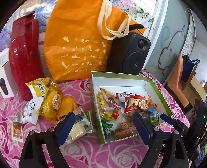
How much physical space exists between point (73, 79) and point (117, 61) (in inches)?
7.45

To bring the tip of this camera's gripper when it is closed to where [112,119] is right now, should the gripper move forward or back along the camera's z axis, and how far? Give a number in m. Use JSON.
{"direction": "forward", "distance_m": 0.065}

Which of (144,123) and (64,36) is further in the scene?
(64,36)

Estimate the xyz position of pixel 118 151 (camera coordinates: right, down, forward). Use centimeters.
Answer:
(3.7, 16.1, 16.4)

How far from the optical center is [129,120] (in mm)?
212

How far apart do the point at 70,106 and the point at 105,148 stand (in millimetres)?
145

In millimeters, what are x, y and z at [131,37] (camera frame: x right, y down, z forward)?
(88, -172, 202)

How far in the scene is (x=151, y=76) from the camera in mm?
508

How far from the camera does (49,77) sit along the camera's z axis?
1.009ft

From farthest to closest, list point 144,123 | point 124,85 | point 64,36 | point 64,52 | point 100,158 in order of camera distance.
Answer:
point 124,85 > point 64,52 > point 64,36 > point 100,158 > point 144,123

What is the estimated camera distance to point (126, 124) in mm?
196

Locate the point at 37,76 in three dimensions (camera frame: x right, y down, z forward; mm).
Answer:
(-223, -47, 194)

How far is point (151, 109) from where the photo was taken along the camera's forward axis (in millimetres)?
211

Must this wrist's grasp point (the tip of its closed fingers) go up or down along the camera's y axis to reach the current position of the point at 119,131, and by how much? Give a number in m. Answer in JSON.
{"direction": "down", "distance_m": 0.073}

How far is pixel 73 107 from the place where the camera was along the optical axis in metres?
0.201

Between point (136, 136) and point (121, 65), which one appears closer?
point (136, 136)

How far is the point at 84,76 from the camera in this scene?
0.307 m

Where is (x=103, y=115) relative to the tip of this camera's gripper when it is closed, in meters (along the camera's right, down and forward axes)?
(-0.001, 0.023, 0.050)

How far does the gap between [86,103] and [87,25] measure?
250 millimetres

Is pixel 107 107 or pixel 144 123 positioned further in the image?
pixel 107 107

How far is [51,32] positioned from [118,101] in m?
0.283

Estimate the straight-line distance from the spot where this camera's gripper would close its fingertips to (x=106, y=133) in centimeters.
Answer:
7.4

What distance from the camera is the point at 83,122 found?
0.547ft

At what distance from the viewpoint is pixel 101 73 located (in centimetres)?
25.8

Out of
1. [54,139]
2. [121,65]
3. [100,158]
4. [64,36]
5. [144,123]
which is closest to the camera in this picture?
[54,139]

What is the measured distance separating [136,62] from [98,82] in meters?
0.163

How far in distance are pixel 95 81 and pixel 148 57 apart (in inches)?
16.74
